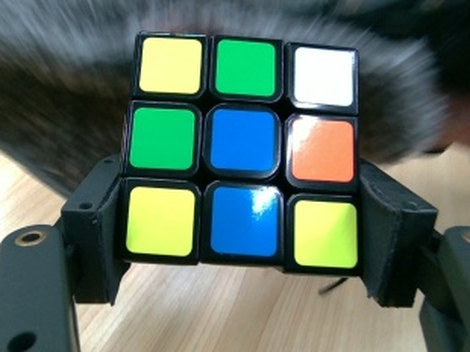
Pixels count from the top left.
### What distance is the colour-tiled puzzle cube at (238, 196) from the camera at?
The camera is 8.7cm from the colour-tiled puzzle cube at (238, 196).

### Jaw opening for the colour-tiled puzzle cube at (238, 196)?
Probably around 6.3cm.

